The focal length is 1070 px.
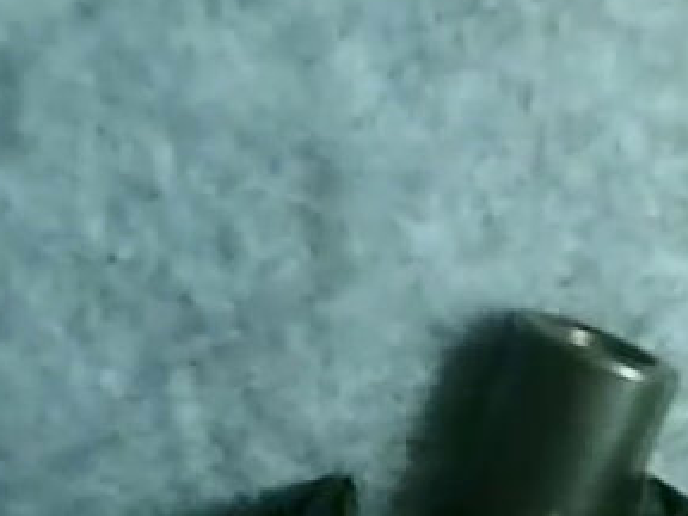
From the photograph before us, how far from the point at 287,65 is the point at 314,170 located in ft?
0.035

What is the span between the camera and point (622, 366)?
0.099 metres

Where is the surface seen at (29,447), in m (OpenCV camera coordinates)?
(-0.032, 0.020, 0.114)

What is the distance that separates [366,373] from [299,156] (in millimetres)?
24

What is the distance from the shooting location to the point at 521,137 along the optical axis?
11.1cm

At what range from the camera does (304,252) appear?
0.112 metres

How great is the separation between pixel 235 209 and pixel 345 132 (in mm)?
14

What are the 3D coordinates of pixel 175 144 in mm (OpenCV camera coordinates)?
(-16, -11, 109)

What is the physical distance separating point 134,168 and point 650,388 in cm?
5.5

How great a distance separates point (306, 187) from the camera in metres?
0.111

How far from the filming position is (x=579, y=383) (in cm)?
10.0

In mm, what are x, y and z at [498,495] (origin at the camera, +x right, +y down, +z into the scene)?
(15, 24, 105)

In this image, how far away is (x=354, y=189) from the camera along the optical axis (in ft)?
0.364

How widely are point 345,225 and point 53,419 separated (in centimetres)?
3.6

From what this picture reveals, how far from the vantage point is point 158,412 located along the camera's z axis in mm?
114

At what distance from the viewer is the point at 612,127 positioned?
0.368 ft

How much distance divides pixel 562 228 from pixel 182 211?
0.040 m

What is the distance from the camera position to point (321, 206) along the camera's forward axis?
4.37 inches
